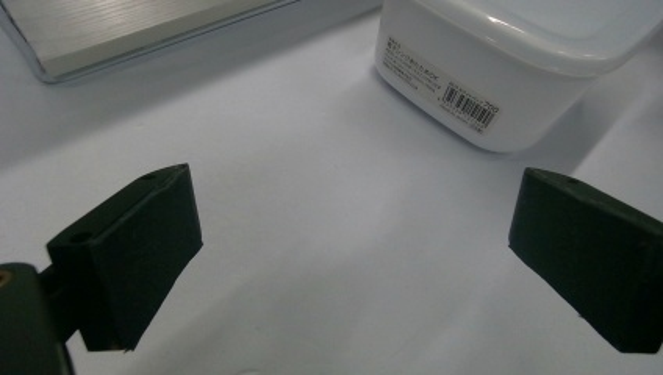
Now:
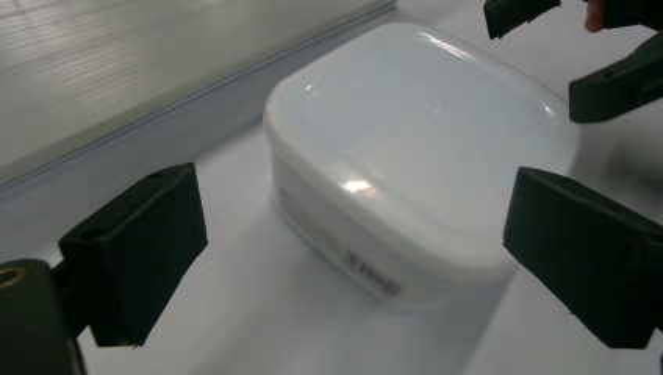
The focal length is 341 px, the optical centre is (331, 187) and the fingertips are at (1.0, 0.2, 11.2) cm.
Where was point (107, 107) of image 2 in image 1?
out of view
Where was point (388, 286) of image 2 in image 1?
[483, 115]
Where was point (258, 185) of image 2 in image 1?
[360, 59]
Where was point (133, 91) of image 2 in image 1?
out of view
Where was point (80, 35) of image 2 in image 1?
out of view
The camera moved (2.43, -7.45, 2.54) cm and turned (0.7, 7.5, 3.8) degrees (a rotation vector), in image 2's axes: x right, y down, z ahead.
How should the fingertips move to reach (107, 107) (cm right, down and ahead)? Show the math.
Same point in image 1: out of view, so can't triangulate
Estimated depth ≈ 18.3 cm
Right of the camera ≈ -12.2 cm
Down from the camera ≈ -4.4 cm
Offset = (right, down, depth) − fingertips = (-12.2, -4.4, 18.3) − (1.0, 0.2, 11.2) = (-13.2, -4.6, 7.1) cm
Would closing now pinch that exact spot? no
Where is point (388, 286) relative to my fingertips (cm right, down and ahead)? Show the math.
Same point in image 1: (483, 115)
Lens distortion: small
Without the rotation = (483, 115) rotated by (-0.7, -7.5, -3.8) degrees = (427, 115)
Shift in y = 115 − 286 = -171 px
Pixels from centre = 115 − 187 = -72 px
Depth = (focal length × move down − pixels from centre × move ahead) ÷ shift = (341 × (-7.45) − (-72) × 2.54) ÷ (-171) = (-2540.45 − (-182.88)) ÷ (-171) = -2357.57 ÷ (-171) = 13.8 cm
Right of the camera = (x − centre x) × depth ÷ focal length = (388 − 331) × 13.8 ÷ 341 = 2.3 cm
Down from the camera = (y − centre y) × depth ÷ focal length = (286 − 187) × 13.8 ÷ 341 = 4.0 cm
Offset = (right, down, depth) − fingertips = (2.3, 4.0, 13.8) − (1.0, 0.2, 11.2) = (1.3, 3.8, 2.6) cm
Would closing now pinch that exact spot? no
